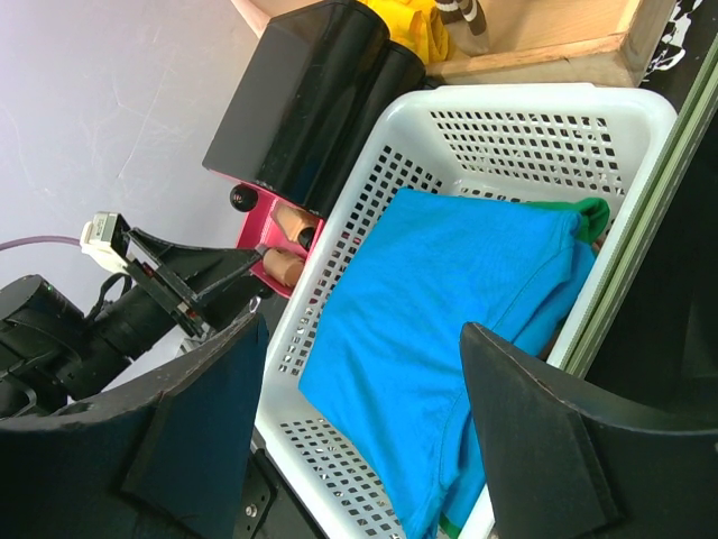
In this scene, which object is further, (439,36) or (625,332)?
(439,36)

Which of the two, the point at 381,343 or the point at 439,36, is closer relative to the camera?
the point at 381,343

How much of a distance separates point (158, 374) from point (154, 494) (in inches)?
1.10

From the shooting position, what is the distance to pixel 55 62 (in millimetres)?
587

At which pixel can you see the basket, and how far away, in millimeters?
(336, 270), 436 millimeters

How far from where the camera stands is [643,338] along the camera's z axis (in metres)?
0.266

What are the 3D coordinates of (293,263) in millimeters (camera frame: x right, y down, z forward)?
(-73, -11, 462)

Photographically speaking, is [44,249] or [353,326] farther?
[44,249]

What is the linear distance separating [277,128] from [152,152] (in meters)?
0.392

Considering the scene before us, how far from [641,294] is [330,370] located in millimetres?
242

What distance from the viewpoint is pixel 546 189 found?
0.384 metres

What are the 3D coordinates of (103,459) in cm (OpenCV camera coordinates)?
(-3.6, 2.6, 6.0)

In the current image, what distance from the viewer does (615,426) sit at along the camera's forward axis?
0.062 metres

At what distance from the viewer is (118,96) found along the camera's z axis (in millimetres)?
640

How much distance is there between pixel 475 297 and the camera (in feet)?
0.968

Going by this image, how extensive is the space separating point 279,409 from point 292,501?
141 mm

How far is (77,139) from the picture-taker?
2.064ft

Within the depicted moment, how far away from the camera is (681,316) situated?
26.0 cm
